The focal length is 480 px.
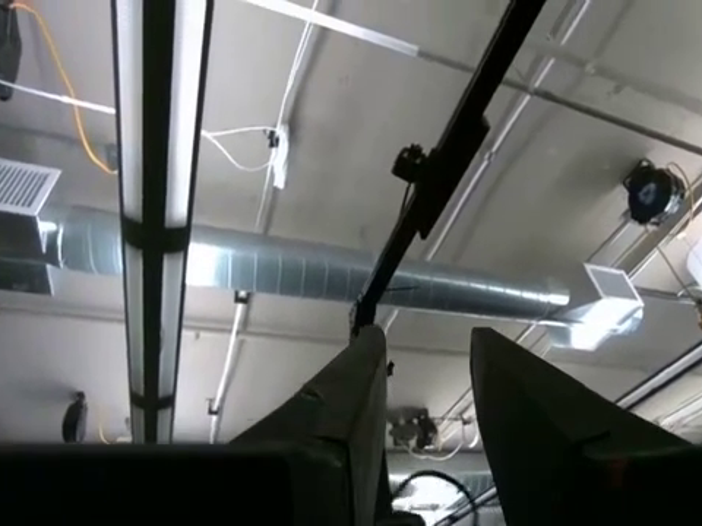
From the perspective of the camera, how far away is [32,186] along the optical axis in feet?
6.766

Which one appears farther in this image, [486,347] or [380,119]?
[380,119]

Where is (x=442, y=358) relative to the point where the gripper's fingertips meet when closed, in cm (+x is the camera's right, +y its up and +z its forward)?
(72.5, -75.6, 367.7)

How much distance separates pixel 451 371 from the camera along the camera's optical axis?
392.6cm

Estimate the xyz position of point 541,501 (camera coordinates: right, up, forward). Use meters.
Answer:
(0.029, -0.036, 0.069)

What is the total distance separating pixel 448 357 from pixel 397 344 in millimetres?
478

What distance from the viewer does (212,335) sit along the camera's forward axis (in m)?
3.329

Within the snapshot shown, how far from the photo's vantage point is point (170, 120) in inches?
47.18

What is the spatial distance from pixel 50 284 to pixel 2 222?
37.2 cm

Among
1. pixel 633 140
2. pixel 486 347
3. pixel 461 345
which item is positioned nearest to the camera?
pixel 486 347

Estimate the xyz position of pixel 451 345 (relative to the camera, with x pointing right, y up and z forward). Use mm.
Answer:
(793, -651, 3677)

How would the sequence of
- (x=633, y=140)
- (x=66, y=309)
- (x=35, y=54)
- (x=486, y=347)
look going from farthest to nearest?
1. (x=66, y=309)
2. (x=633, y=140)
3. (x=35, y=54)
4. (x=486, y=347)

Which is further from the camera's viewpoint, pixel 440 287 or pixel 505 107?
pixel 440 287

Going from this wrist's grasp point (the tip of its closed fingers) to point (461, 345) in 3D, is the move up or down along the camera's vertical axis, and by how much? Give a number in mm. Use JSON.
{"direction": "down", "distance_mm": 635}

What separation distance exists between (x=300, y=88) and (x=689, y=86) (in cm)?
170.0

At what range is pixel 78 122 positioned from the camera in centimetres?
204.0

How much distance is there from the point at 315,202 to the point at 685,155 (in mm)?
1889

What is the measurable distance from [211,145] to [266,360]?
1.972 m

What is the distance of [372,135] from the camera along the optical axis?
203.6cm

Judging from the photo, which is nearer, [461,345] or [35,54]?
[35,54]

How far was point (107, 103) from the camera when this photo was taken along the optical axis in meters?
1.992

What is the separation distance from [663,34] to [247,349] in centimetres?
304.6

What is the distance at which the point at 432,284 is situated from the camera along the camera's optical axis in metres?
2.521

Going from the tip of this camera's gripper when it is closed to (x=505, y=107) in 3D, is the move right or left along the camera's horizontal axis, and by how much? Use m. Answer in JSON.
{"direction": "right", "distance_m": 0.669}

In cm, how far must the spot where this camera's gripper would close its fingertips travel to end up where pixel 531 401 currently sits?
3.8

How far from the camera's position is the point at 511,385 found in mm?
78

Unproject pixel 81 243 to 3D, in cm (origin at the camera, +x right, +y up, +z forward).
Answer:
(-113.6, 8.3, 209.9)
